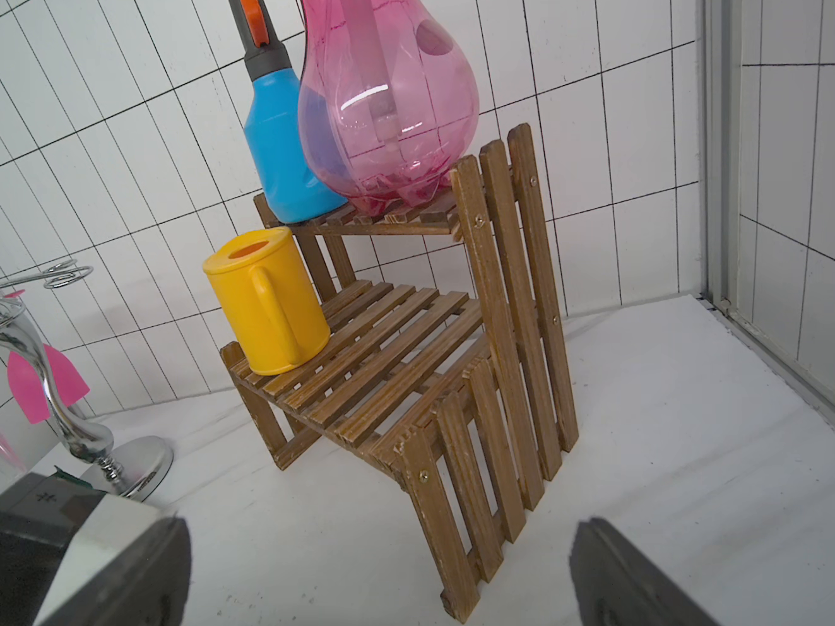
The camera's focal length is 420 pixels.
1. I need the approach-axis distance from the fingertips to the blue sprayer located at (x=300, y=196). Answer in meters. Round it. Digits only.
0.35
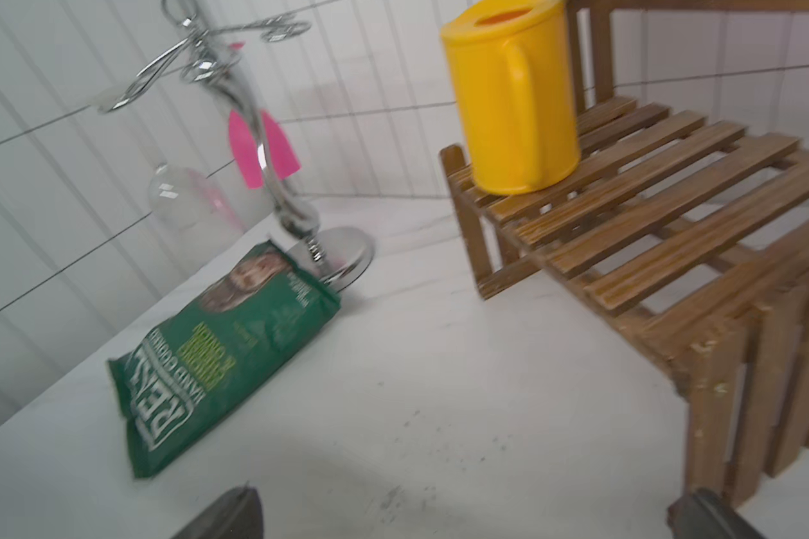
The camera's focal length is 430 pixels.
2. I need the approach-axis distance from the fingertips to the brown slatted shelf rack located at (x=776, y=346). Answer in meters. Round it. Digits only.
0.11
